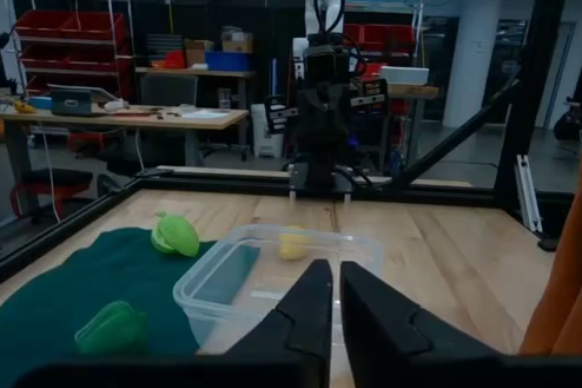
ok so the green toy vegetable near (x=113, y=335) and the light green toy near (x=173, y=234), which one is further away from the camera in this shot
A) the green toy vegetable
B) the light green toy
B
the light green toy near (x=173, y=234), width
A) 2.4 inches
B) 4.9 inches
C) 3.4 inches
A
